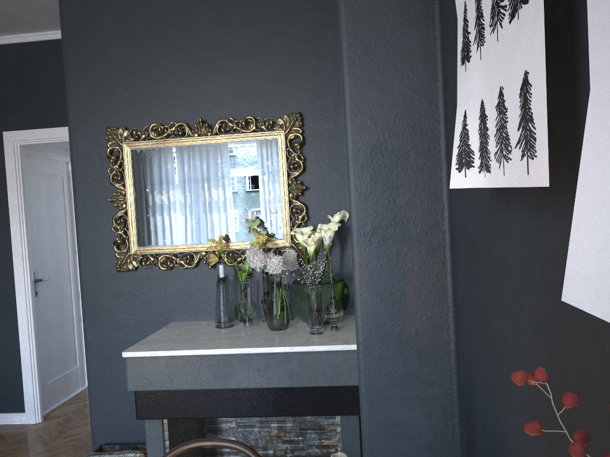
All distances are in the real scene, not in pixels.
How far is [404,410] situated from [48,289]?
379cm

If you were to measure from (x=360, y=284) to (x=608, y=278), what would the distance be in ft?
4.24

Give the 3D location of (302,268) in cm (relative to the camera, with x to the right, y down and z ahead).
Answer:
(-1, 16, 275)

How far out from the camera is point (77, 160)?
285cm

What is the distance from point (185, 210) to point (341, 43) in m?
1.46

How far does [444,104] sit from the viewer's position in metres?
1.57

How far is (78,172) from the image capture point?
9.35ft

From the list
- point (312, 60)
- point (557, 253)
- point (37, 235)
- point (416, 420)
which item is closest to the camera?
point (557, 253)

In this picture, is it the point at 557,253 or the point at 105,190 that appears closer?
the point at 557,253

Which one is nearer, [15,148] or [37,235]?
[15,148]

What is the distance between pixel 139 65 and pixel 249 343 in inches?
62.8

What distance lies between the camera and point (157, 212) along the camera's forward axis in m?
2.79

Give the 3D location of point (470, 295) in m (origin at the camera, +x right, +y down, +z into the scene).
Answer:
(0.42, 0.15, 1.35)

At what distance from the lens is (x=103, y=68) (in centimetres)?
281

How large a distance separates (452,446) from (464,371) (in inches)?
11.7

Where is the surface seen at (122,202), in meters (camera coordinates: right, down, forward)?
(-0.97, -0.18, 2.80)

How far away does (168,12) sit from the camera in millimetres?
2760

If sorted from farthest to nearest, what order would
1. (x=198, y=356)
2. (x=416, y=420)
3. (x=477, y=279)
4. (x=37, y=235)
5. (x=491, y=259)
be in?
(x=37, y=235)
(x=198, y=356)
(x=416, y=420)
(x=477, y=279)
(x=491, y=259)

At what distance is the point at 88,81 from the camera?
9.25 ft

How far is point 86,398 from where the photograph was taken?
4.67m

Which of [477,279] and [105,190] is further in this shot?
[105,190]

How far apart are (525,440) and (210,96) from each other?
2.30 m

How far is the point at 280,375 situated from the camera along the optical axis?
7.13 feet
